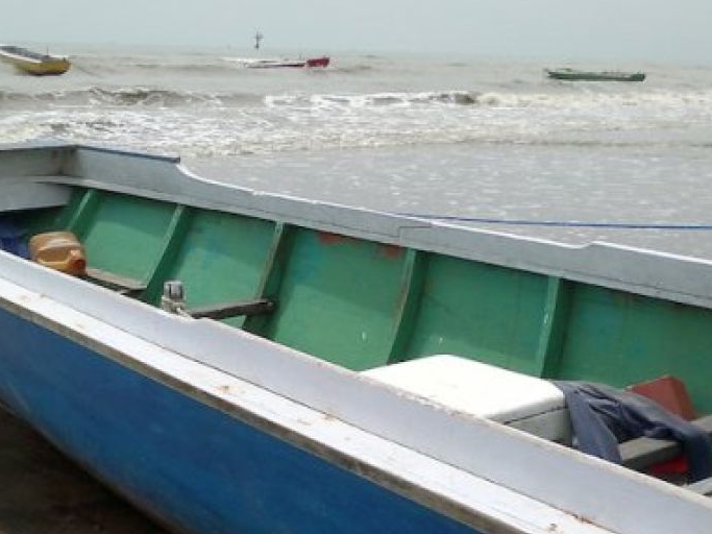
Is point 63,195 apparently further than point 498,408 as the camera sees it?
Yes

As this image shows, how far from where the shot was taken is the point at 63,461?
16.4ft

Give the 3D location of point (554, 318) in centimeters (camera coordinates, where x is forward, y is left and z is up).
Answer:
(430, -80, -21)

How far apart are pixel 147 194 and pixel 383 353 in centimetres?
244

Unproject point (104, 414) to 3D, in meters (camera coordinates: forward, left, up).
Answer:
(3.78, 0.89, -0.52)

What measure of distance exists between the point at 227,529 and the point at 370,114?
2678 cm

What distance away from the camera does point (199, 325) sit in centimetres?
316

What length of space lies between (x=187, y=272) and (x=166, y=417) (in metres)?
2.93

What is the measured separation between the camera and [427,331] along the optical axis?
4.79 m

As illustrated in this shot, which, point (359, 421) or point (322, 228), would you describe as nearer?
point (359, 421)

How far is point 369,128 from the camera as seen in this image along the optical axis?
2466 cm

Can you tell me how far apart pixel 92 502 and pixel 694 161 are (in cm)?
1669

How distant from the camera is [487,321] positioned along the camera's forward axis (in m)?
4.61

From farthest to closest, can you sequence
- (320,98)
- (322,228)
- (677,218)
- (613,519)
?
(320,98) > (677,218) > (322,228) > (613,519)

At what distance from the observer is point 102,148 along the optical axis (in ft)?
23.2

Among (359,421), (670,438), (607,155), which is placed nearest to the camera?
(359,421)

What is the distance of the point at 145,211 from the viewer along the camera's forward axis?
22.1 feet

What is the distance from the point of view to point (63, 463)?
4967mm

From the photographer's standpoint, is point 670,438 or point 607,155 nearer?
point 670,438

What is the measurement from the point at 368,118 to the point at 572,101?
47.0 feet

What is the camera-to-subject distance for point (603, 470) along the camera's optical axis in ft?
6.98

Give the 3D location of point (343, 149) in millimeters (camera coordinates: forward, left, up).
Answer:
(19927, 234, 2199)

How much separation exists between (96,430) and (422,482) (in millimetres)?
1954
